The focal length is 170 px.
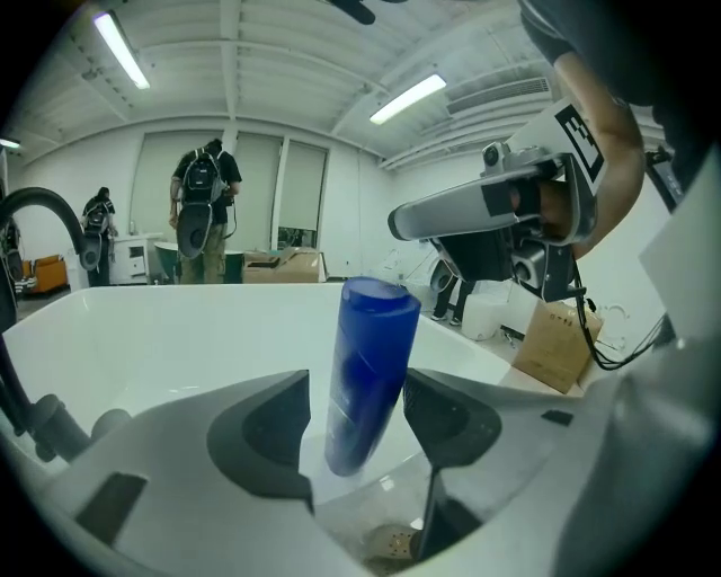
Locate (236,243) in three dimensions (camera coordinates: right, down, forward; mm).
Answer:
(-2163, -784, 2577)

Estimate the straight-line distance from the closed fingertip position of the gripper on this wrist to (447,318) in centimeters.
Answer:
257.3

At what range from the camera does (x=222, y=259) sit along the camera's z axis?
1.36 m

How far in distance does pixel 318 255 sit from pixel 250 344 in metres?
1.52

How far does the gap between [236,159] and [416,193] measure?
3552 millimetres

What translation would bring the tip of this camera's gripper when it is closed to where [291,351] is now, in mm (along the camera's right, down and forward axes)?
(-197, 122, 333)

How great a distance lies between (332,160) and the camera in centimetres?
293.3

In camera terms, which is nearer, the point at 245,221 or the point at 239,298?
the point at 239,298

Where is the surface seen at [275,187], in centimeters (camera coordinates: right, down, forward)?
(-149.5, -180.8, 261.9)

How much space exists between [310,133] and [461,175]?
9.546ft

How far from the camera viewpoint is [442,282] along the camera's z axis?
7.754 ft

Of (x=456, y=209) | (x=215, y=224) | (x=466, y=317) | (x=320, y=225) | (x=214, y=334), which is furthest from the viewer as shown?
(x=320, y=225)

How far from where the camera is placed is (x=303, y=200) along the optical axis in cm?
295.9

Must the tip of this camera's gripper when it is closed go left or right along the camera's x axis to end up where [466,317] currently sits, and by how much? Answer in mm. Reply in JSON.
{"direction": "right", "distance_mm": 1333}

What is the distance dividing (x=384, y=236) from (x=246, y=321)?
3.99 meters

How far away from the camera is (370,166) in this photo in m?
3.37

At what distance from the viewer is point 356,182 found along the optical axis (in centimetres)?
332.6

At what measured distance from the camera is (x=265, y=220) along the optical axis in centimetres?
271.9

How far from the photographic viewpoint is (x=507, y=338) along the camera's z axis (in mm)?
1816

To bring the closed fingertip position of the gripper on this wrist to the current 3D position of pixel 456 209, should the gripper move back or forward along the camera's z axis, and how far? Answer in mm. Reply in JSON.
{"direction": "back", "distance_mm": 22}

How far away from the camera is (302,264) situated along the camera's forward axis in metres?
1.74

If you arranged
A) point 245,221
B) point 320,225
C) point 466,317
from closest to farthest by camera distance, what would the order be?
1. point 466,317
2. point 245,221
3. point 320,225

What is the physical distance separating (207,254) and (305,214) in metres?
2.17

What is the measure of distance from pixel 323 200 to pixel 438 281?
258.1 centimetres

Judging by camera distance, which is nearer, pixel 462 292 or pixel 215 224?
pixel 215 224

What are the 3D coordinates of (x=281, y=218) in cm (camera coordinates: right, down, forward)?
(-143.0, -129.4, 284.6)
